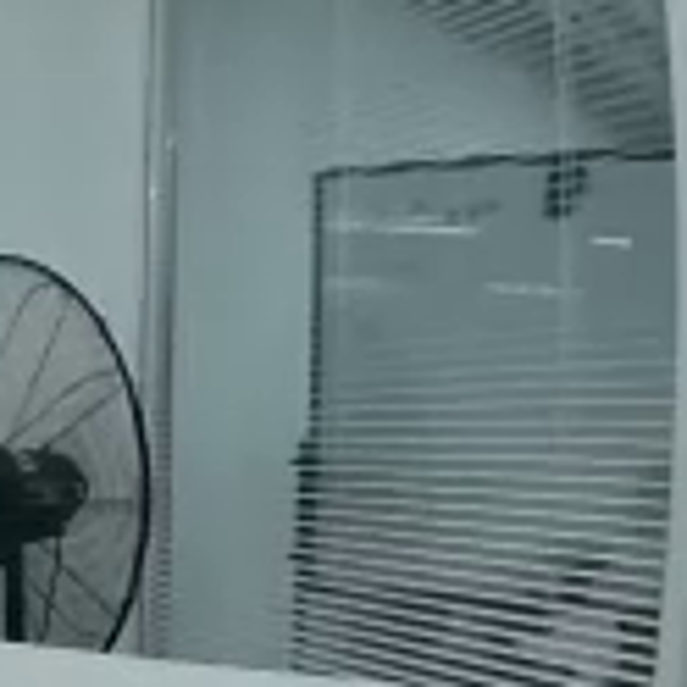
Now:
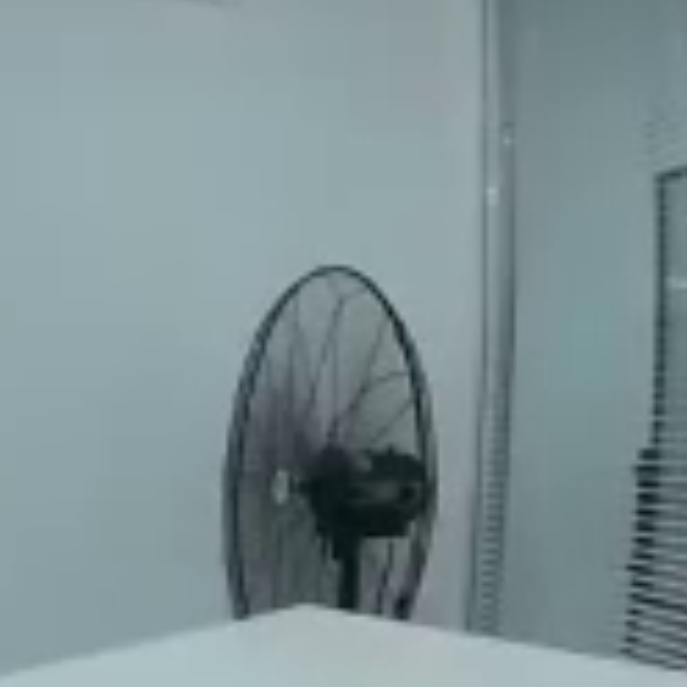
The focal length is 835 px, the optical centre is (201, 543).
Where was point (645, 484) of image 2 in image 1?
[305, 475]
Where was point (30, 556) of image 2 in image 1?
out of view
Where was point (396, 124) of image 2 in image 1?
[52, 115]
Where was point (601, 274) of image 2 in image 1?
[256, 270]
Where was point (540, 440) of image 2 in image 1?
[196, 436]
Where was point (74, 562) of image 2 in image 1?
out of view
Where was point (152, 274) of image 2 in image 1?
out of view
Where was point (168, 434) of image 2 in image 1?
out of view
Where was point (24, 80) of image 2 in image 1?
out of view
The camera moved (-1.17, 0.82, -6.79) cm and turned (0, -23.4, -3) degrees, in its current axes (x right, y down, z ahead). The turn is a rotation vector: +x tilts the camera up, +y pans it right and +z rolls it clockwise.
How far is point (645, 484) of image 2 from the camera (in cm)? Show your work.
Match in image 1: (305, 475)
Lens distortion: too large to triangulate
Estimated depth ≈ 123.7 cm
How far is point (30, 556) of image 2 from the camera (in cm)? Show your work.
Match in image 1: out of view, so can't triangulate
Estimated depth ≈ 175.4 cm
